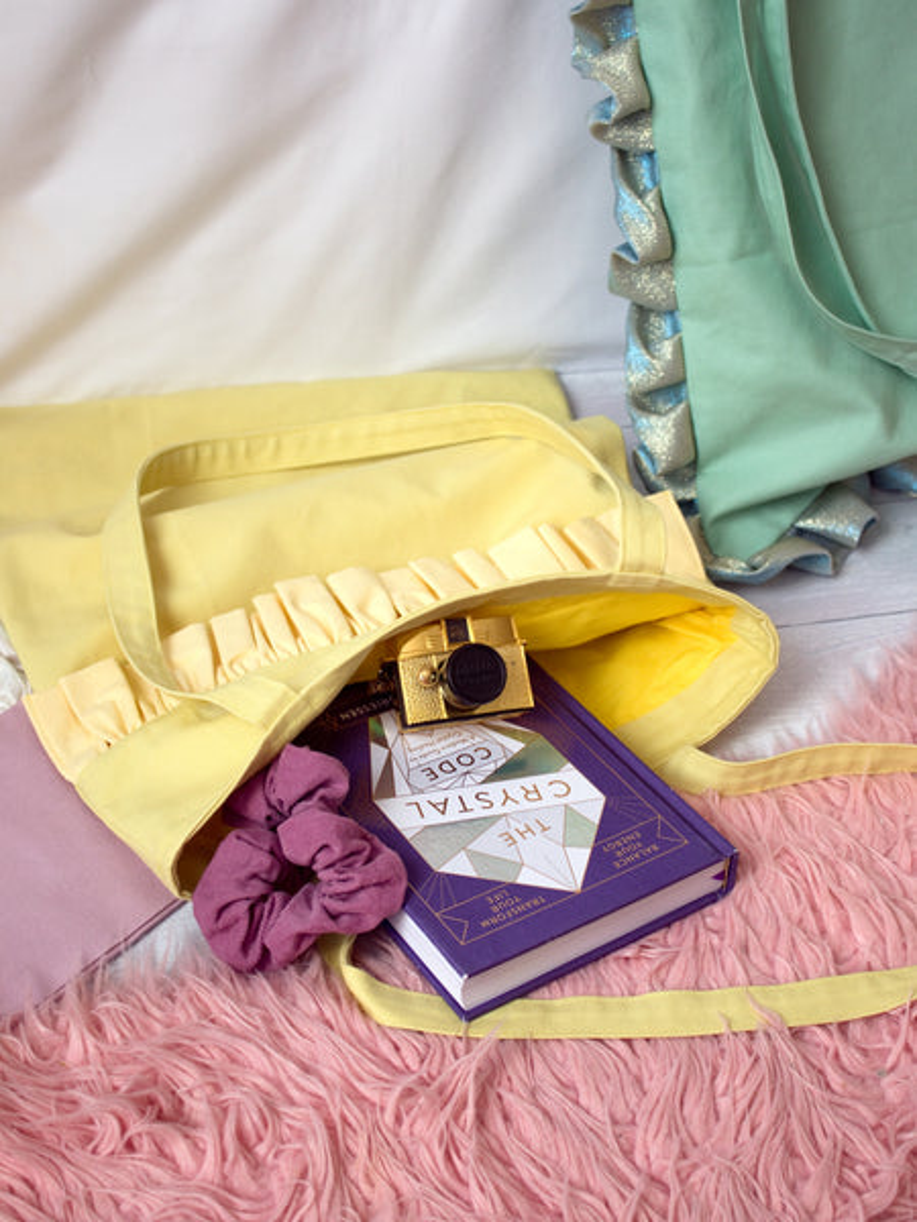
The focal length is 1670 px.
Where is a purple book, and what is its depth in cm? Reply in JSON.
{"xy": [526, 844], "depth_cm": 77.1}
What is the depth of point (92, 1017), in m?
0.73
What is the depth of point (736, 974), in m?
0.75
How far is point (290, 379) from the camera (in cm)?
104.7
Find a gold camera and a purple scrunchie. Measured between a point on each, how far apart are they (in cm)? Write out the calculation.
Gold camera: at (461, 671), depth ≈ 80.7 cm
Purple scrunchie: at (294, 866), depth ≈ 76.5 cm
Difference in the image plane ≈ 11.7 cm
Depth difference = 80.7 − 76.5 = 4.2 cm
Straight-line distance = √(difference in the image plane² + depth difference²) = √(11.7² + 4.2²) = 12.4 cm
